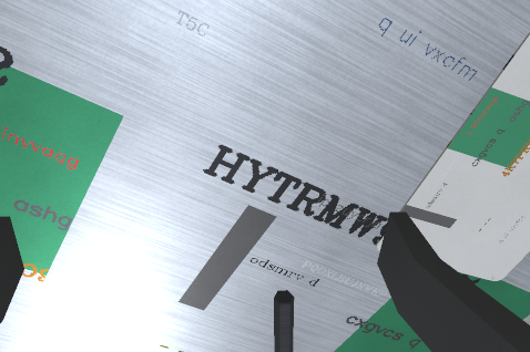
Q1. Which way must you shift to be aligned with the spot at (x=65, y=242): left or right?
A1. Left

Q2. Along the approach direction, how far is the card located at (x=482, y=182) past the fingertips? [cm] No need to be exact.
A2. 2 cm

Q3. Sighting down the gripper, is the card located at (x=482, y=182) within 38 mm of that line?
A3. Nope

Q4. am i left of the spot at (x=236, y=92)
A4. Yep

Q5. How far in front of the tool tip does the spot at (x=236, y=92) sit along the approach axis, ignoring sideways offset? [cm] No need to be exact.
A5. 2 cm

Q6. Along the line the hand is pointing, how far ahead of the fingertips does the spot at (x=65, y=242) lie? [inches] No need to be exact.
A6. 1 in

